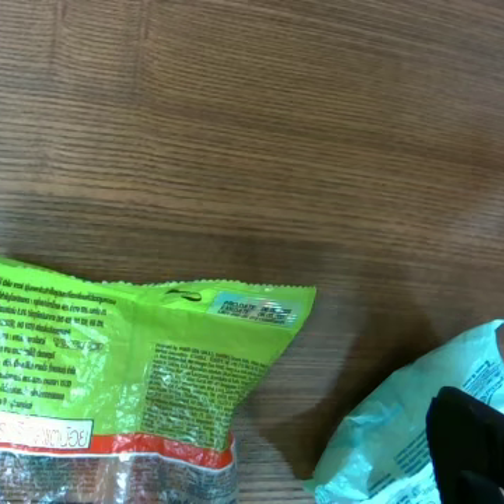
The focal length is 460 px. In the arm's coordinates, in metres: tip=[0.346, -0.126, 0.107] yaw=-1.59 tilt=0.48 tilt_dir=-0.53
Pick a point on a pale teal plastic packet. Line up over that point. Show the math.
Pale teal plastic packet: at (375, 468)
Spot straight below the gripper: (145, 327)
Offset right in the picture ≈ 0.108 m
Offset up in the picture ≈ -0.072 m
Picture right, in the arm's axes = (cos(yaw), sin(yaw)) = (cos(-1.59), sin(-1.59)) = (-0.019, -1.000)
Picture up, in the arm's axes = (-sin(yaw), cos(yaw)) = (1.000, -0.019)
Move = offset right * picture right + offset up * picture up = 0.108 * (-0.019, -1.000) + (-0.072) * (1.000, -0.019) = (-0.074, -0.107) m
New position = tip + move = (0.346, -0.126) + (-0.074, -0.107) = (0.272, -0.233) m
Distance to move = sqrt((-0.074)^2 + (-0.107)^2) = 0.130 m
Lined up to begin with (within 0.02 m)? 0.130 >= 0.02, so no
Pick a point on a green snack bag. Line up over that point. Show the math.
Green snack bag: at (116, 366)
Spot straight below the gripper: (145, 327)
Offset right in the picture ≈ -0.012 m
Offset up in the picture ≈ -0.015 m
Picture right, in the arm's axes = (cos(yaw), sin(yaw)) = (cos(-1.59), sin(-1.59)) = (-0.019, -1.000)
Picture up, in the arm's axes = (-sin(yaw), cos(yaw)) = (1.000, -0.019)
Move = offset right * picture right + offset up * picture up = -0.012 * (-0.019, -1.000) + (-0.015) * (1.000, -0.019) = (-0.015, 0.012) m
New position = tip + move = (0.346, -0.126) + (-0.015, 0.012) = (0.331, -0.114) m
Distance to move = sqrt((-0.015)^2 + 0.012^2) = 0.019 m
Lined up to begin with (within 0.02 m)? 0.019 < 0.02, so yes
